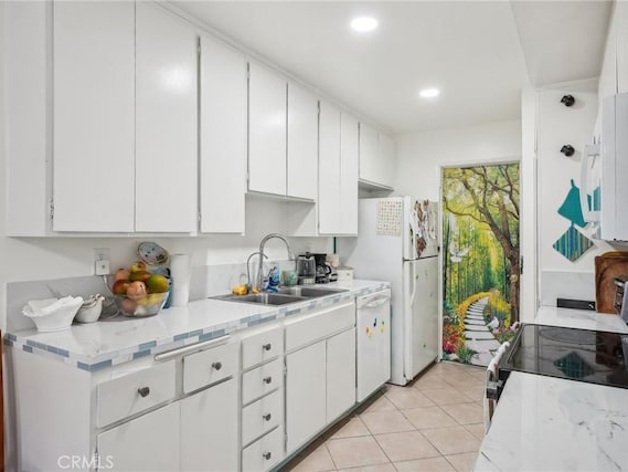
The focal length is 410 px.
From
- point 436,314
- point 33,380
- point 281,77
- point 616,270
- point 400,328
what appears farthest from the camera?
point 436,314

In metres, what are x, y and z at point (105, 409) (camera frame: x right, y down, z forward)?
(-0.69, 0.57, 1.36)

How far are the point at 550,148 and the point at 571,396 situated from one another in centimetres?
201

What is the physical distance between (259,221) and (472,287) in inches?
94.7

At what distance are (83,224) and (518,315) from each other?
380cm

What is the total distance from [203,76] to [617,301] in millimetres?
2451

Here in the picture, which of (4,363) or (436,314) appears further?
(436,314)

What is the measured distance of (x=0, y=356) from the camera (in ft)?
5.15

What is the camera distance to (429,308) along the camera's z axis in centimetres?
401

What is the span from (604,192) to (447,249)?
310 cm

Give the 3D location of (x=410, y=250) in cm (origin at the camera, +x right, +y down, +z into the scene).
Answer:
(84, 12, 351)

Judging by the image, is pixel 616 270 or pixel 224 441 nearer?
pixel 224 441

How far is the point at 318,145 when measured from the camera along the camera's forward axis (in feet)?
10.2

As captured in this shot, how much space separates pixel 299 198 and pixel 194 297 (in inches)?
39.4

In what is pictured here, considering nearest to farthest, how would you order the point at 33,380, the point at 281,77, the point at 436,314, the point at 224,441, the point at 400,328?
the point at 33,380 → the point at 224,441 → the point at 281,77 → the point at 400,328 → the point at 436,314

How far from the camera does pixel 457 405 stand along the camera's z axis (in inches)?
125

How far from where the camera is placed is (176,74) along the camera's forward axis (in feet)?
6.53

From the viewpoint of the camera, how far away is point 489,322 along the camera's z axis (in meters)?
4.04

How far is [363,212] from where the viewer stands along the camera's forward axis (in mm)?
3693

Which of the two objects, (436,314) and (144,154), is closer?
(144,154)

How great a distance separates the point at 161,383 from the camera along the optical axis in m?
1.55

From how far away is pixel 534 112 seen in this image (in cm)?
276

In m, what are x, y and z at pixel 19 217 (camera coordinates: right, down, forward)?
(-1.15, -0.07, 1.61)
